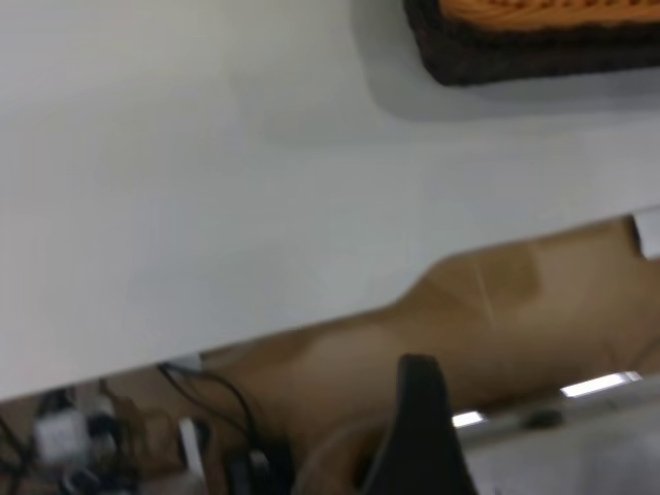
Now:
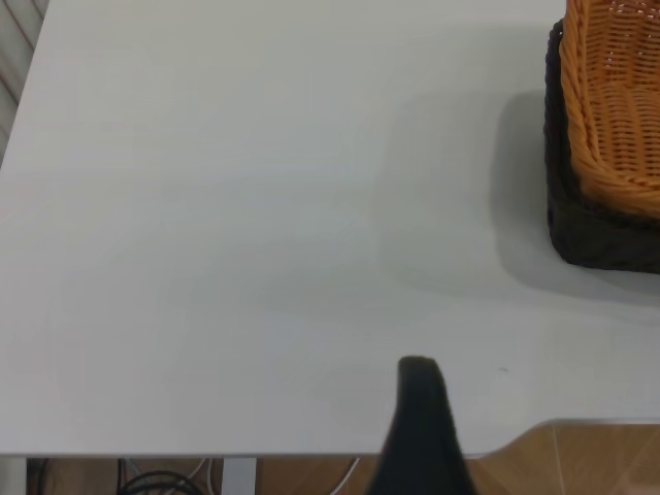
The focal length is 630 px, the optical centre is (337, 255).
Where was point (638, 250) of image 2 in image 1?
[510, 66]
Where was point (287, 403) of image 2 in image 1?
[182, 304]
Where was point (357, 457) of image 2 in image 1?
[266, 337]
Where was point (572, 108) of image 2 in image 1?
out of view
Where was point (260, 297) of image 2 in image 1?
[122, 197]
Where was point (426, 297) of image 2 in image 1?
[303, 157]
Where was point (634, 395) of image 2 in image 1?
[520, 211]
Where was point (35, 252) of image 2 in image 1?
out of view
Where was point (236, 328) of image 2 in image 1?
[105, 237]
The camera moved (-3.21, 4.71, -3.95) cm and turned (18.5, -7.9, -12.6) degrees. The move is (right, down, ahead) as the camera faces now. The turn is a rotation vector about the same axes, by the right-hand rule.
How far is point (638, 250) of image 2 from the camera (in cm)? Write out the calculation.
In image 1: (510, 66)
Lens distortion: small
Without the rotation = (510, 66) rotated by (-18.5, 7.9, 12.6) degrees = (616, 322)
Parallax in y = 322 − 250 = 72 px
Pixels from centre = 322 − 255 = 67 px
Depth = (focal length × move down − pixels from centre × move ahead) ÷ parallax = (630 × 4.71 − 67 × (-3.95)) ÷ 72 = (2967.3 − (-264.65)) ÷ 72 = 3231.95 ÷ 72 = 44.9 cm
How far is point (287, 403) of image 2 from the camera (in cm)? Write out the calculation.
In image 1: (182, 304)
Lens distortion: small
Without the rotation = (182, 304) rotated by (-18.5, 7.9, 12.6) degrees = (234, 488)
Parallax in y = 488 − 403 = 85 px
Pixels from centre = 488 − 255 = 233 px
Depth = (focal length × move down − pixels from centre × move ahead) ÷ parallax = (630 × 4.71 − 233 × (-3.95)) ÷ 85 = (2967.3 − (-920.35)) ÷ 85 = 3887.65 ÷ 85 = 45.7 cm
